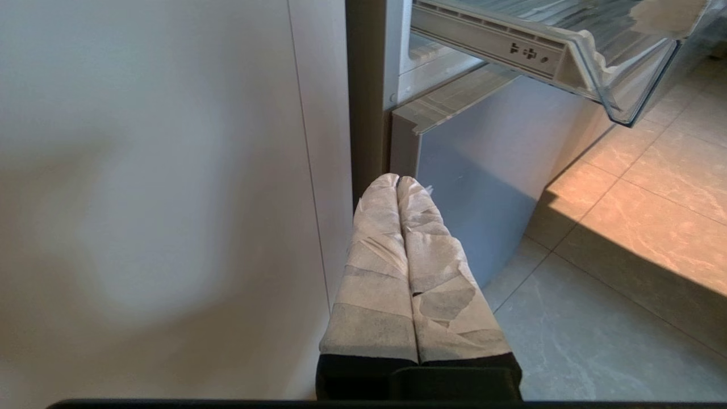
[request] Estimate the distance between the camera and the spot at <289, 292>. I need it in millimetres. Return JSON.
[reply] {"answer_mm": 570}
[request] Distance, the spot at <289, 292> to the spot at <696, 228> (millimetres)? Return JSON.
[reply] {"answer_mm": 1568}
[request] Estimate depth: the spot at <696, 228>. I need it in millimetres. Return JSON.
[reply] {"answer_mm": 1366}
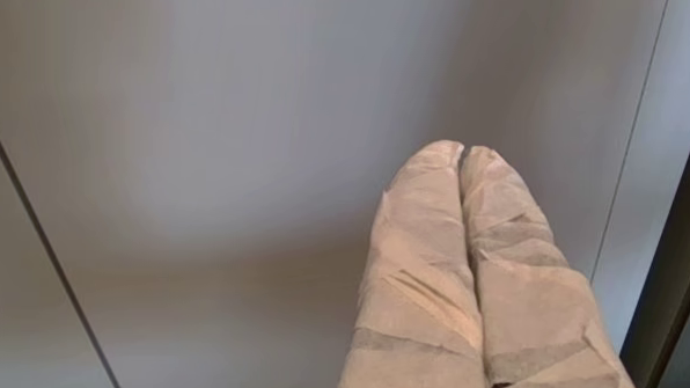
[request] Estimate the distance between the camera and the spot at <505, 65>. I need it in millimetres. Return JSON.
[reply] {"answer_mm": 529}
[request] Distance, the spot at <129, 368> to the spot at <153, 78> (millimetres)? Return JSON.
[reply] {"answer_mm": 290}
[request] Estimate depth: the spot at <56, 23>. I need it in millimetres. Return JSON.
[reply] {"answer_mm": 424}
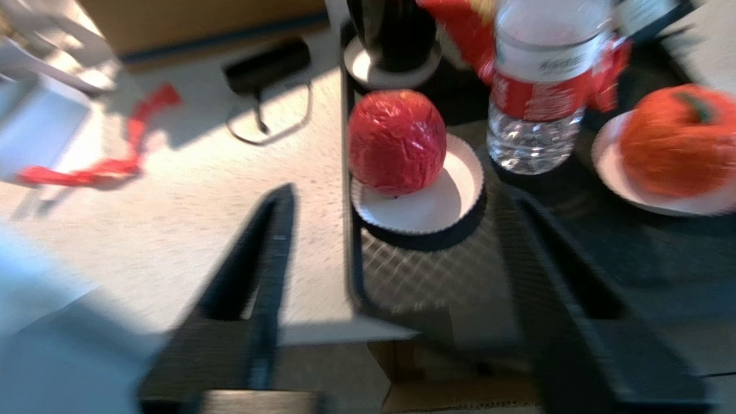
[request] Estimate the distance between the camera and the spot at <40, 27>. I need it in millimetres. Return JSON.
[reply] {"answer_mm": 573}
[request] Distance, the spot at <430, 134> to the spot at <237, 182> (millimetres)? Return JSON.
[reply] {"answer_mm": 206}
[request] Estimate depth: the spot at <237, 182>. I need it in millimetres. Return JSON.
[reply] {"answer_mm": 407}
